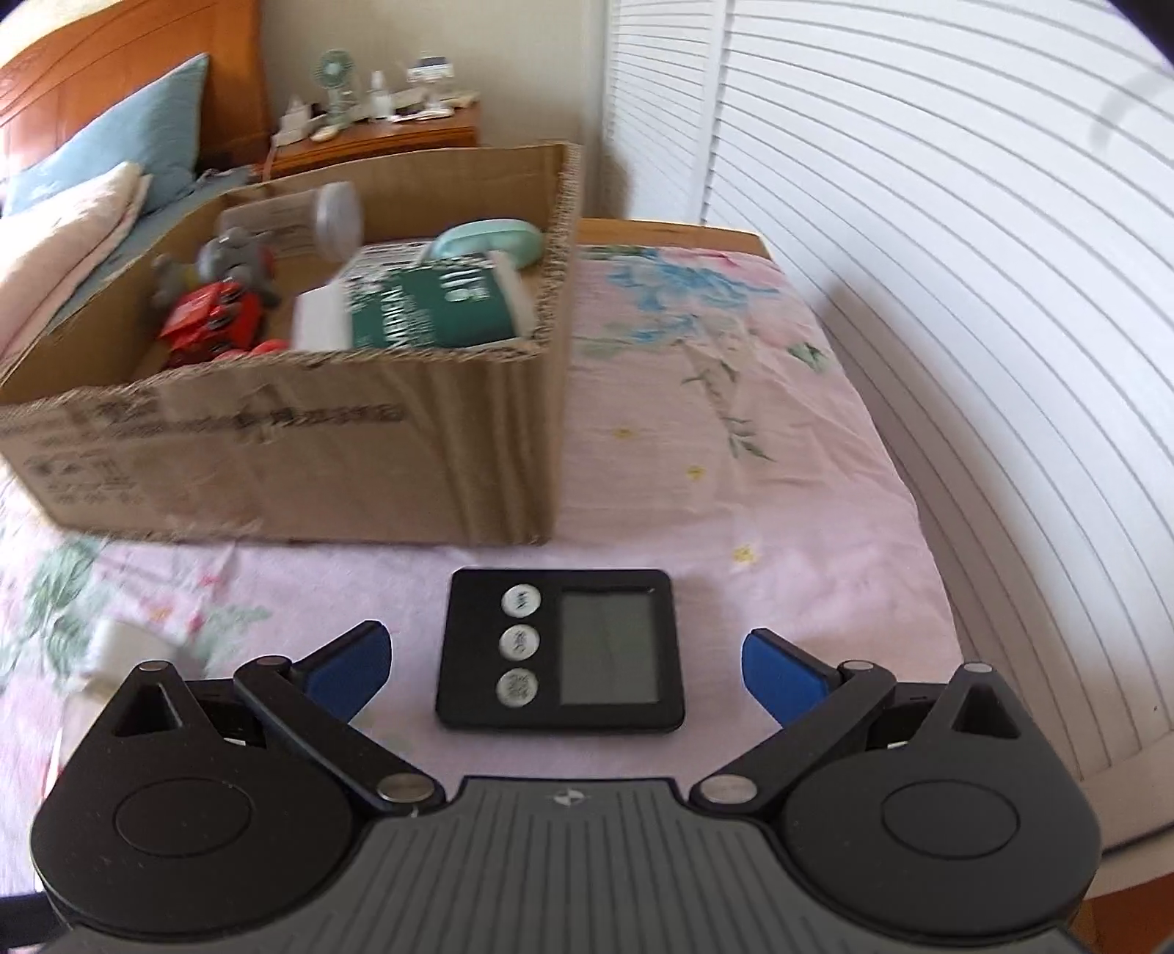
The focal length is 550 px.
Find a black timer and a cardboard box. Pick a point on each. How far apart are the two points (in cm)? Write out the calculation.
Black timer: at (548, 650), depth ≈ 15.0 cm
Cardboard box: at (348, 445), depth ≈ 13.7 cm
Difference across the image ≈ 7.7 cm
Depth difference = 15.0 − 13.7 = 1.3 cm
Total distance = √(difference across the image² + depth difference²) = √(7.7² + 1.3²) = 7.8 cm
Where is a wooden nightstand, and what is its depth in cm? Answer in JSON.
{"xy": [365, 140], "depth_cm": 83.9}
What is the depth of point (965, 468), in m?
0.293
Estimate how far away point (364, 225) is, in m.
0.309
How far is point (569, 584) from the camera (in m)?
0.163
